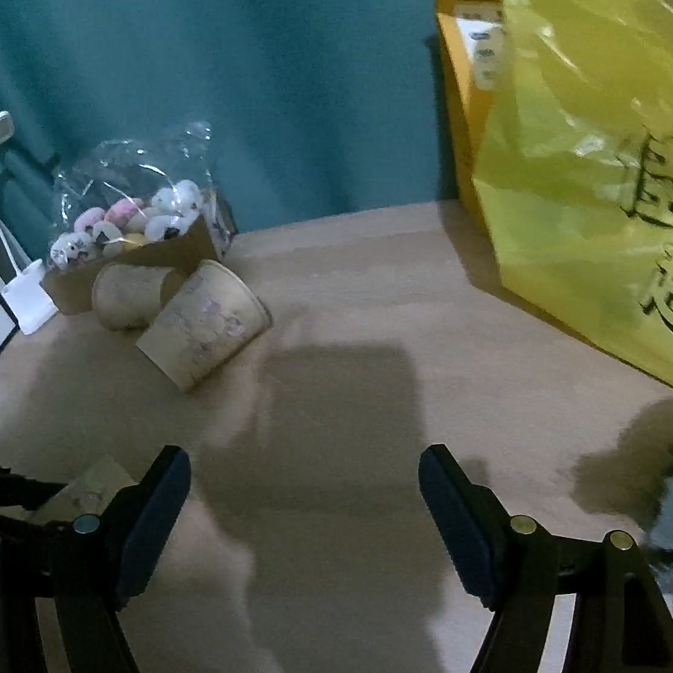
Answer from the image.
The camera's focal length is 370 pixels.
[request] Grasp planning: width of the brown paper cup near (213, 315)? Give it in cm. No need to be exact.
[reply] Looks like 8 cm.
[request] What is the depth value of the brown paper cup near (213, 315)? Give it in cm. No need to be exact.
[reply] Roughly 25 cm from the viewpoint.
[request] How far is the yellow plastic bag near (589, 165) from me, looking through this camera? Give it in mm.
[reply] Close to 150 mm.
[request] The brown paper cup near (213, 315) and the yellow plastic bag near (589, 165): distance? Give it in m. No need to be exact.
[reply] Looks like 0.26 m.
